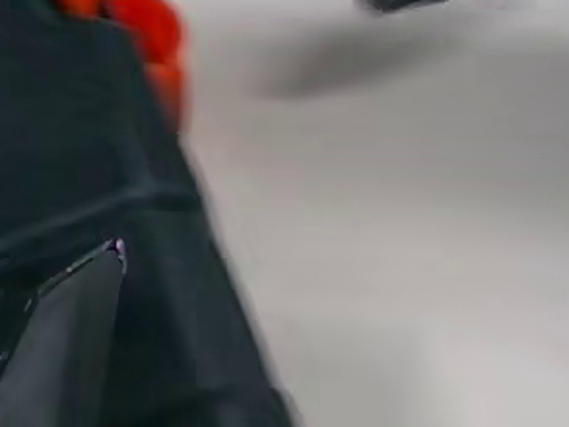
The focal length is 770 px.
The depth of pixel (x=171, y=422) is 10.3 cm.
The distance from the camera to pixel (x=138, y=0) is 14.9 cm.
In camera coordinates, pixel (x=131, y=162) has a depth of 12.2 cm.
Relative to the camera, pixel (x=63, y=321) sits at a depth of 8.2 cm.
